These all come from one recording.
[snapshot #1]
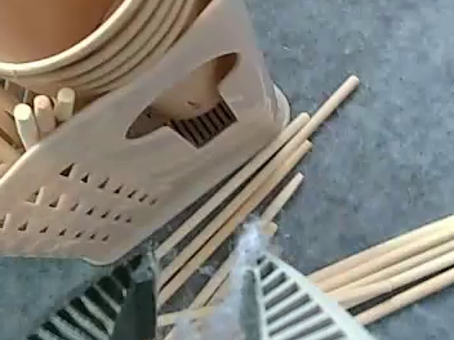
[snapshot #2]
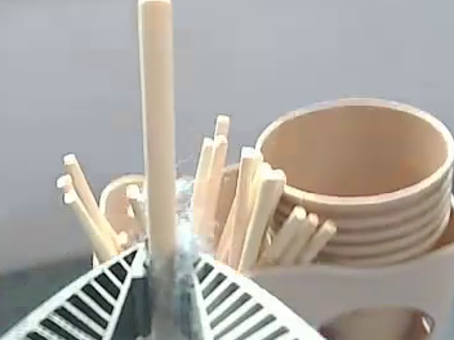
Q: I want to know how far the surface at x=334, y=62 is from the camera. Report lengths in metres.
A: 0.470 m
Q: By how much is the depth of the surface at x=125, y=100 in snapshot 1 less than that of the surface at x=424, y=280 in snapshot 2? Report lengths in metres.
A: 0.056 m
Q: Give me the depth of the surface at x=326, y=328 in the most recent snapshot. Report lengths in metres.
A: 0.244 m
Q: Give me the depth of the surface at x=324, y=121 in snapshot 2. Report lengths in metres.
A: 0.266 m
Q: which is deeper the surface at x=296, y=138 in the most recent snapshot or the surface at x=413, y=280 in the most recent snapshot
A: the surface at x=296, y=138 in the most recent snapshot
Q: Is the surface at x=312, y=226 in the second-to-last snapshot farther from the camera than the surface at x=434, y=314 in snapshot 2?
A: yes
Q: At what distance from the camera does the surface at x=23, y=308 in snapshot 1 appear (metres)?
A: 0.326 m
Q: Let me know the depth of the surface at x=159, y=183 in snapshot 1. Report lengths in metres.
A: 0.271 m
